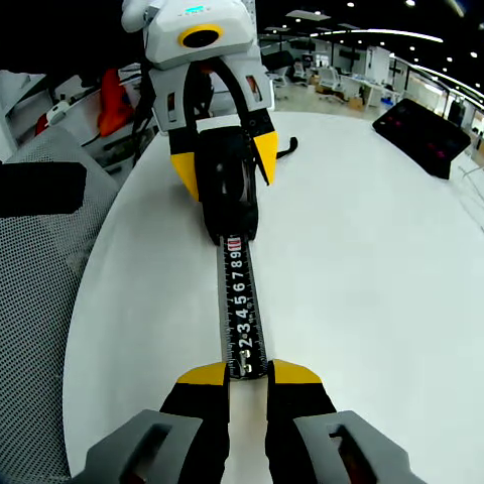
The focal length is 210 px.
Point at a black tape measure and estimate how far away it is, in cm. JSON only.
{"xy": [245, 357], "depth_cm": 11.8}
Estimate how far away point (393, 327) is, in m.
0.13
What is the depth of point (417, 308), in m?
0.14
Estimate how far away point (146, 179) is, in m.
0.28
